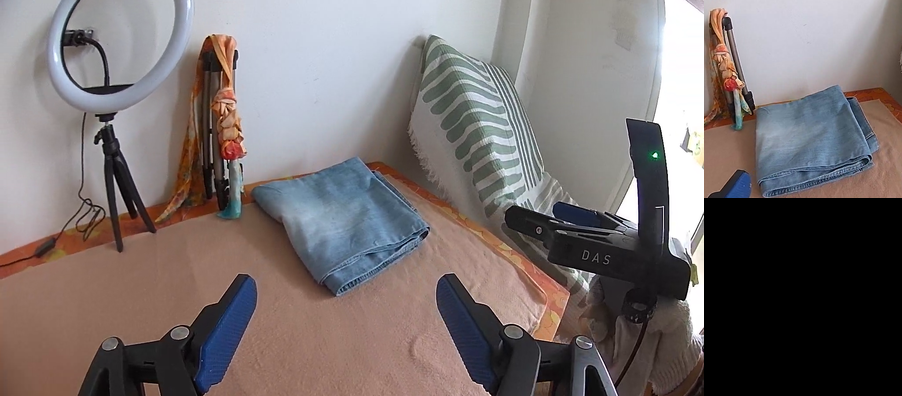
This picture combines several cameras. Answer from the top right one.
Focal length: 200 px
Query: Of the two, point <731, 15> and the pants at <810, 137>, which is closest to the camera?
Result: The pants at <810, 137>
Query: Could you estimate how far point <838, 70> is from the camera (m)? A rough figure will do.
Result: Approximately 0.64 m
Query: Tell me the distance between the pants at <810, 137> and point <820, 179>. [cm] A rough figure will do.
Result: Approximately 10 cm
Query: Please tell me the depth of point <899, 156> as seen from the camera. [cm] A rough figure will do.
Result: Approximately 39 cm
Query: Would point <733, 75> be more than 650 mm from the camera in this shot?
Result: No
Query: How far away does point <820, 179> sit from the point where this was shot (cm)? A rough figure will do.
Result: Approximately 35 cm
